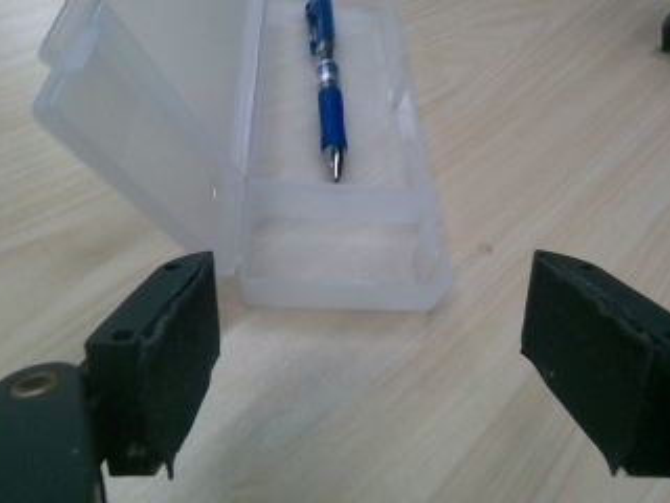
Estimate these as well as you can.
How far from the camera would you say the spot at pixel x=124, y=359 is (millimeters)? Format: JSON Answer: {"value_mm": 65}
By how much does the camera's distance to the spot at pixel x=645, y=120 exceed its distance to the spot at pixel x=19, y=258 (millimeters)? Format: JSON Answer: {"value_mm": 100}
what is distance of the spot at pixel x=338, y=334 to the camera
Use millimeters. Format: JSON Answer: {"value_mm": 159}
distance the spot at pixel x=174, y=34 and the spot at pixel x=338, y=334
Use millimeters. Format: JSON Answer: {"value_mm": 188}
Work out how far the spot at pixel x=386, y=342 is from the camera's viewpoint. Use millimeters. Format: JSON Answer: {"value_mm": 160}
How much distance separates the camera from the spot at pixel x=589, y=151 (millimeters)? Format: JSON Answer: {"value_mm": 235}
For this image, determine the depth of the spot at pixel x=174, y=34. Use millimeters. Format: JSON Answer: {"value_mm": 241}
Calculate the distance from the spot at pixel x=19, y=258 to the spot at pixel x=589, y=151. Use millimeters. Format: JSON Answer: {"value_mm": 260}
